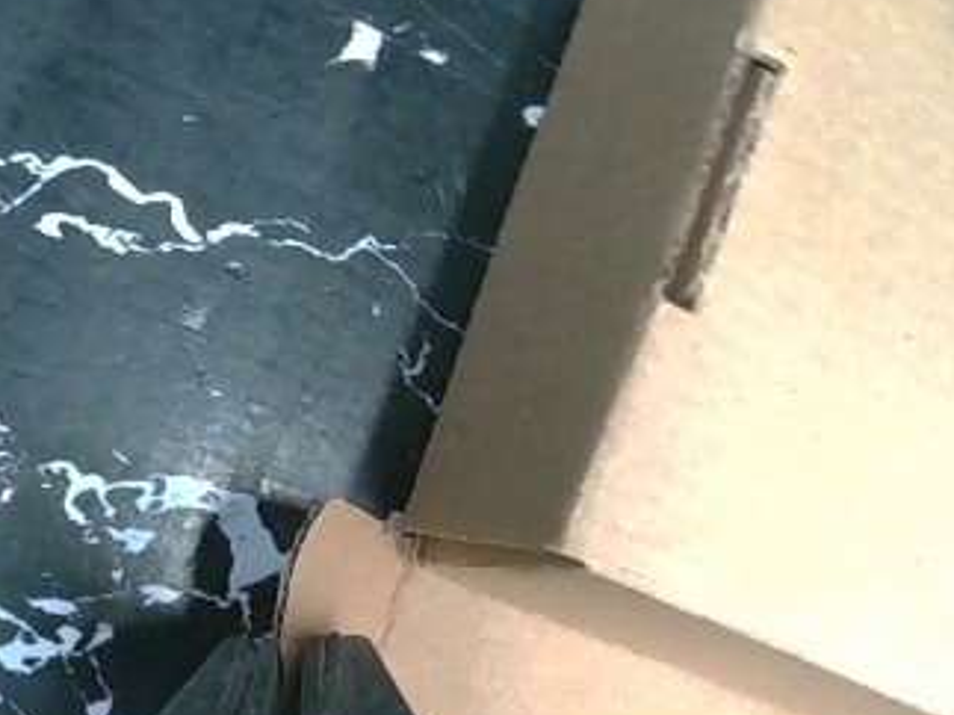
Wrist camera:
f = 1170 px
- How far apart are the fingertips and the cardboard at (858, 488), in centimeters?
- 7.1 cm
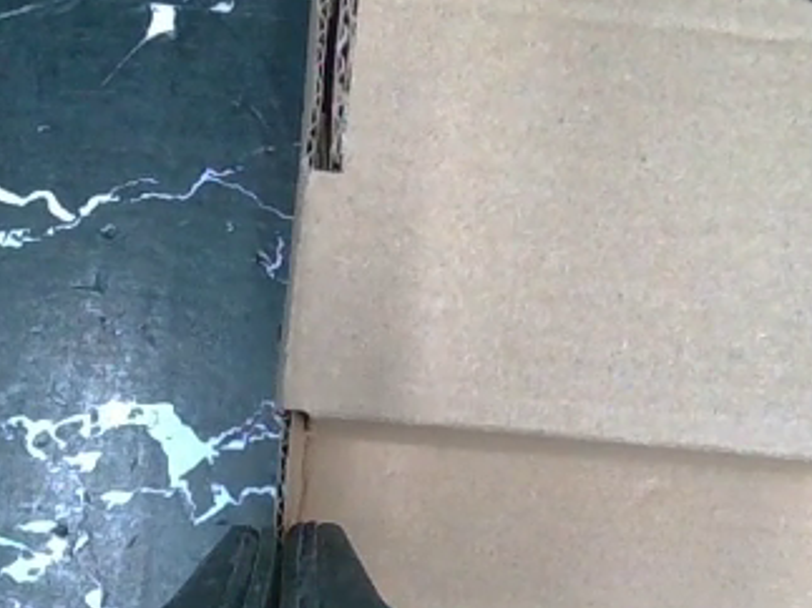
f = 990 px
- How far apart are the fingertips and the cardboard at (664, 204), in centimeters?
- 7.2 cm
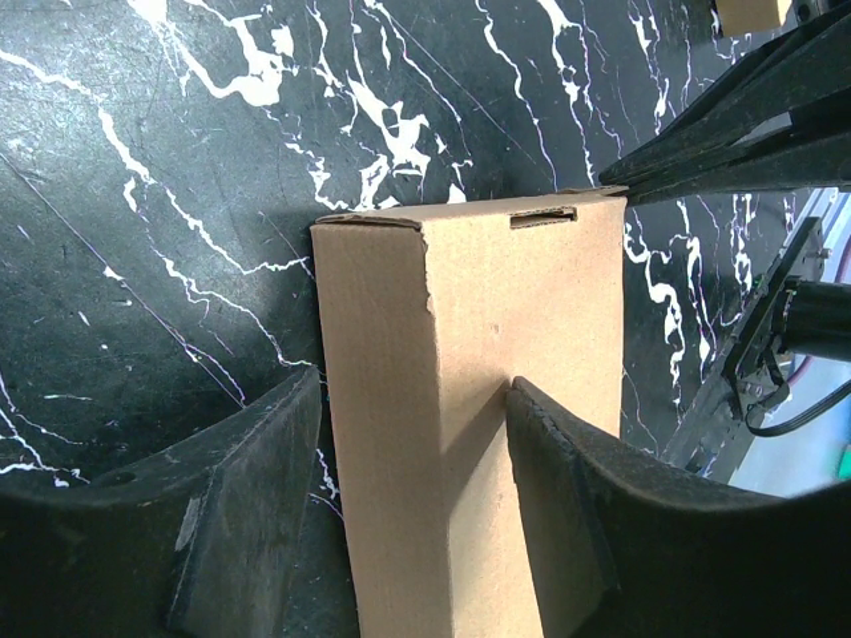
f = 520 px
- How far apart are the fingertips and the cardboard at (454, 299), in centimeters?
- 3.5 cm
